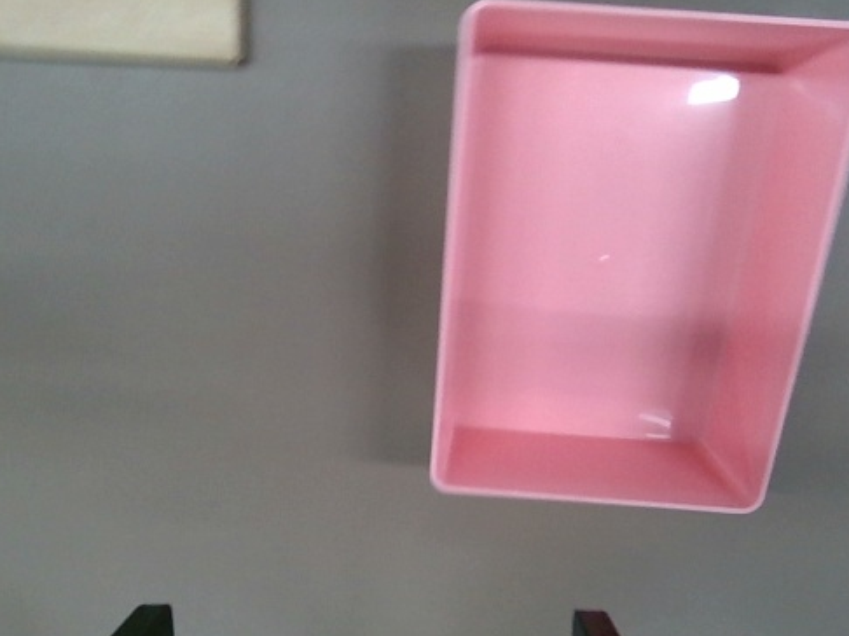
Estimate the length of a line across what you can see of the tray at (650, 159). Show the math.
Real size ≈ 32.2 cm
Edges: (638, 503), (672, 10)
Apparent size = sqrt((672 - 638)^2 + (503 - 10)^2) = 494 px
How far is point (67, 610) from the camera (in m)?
0.664
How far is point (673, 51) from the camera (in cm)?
46.5
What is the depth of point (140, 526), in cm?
62.9
